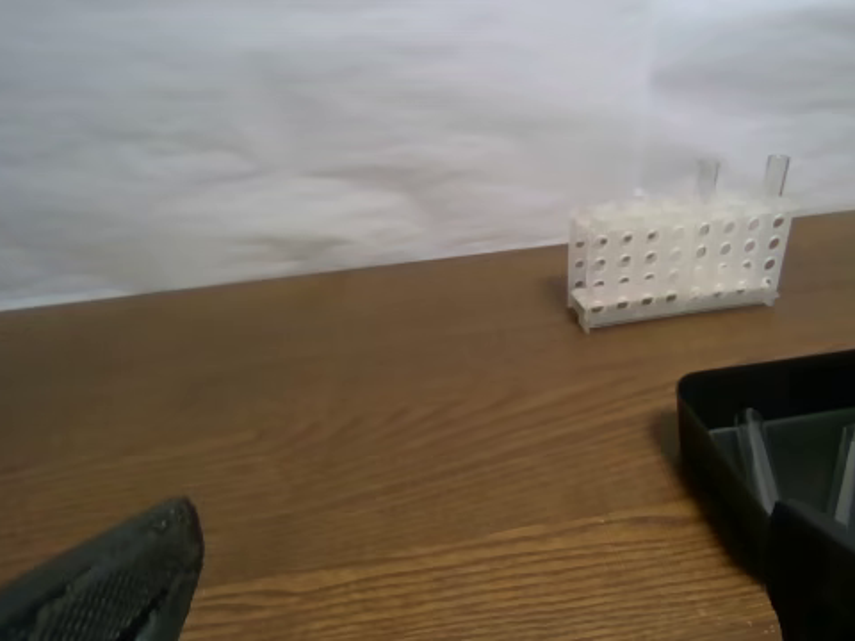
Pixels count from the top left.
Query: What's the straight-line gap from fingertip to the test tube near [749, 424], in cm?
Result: It's 32.0 centimetres.
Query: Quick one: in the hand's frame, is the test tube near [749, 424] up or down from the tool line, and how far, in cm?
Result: Shift 14.7 centimetres down.
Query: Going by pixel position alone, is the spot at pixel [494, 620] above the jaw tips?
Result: No.
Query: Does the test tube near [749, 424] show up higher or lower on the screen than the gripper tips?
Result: The test tube near [749, 424] is higher in the 2D image.
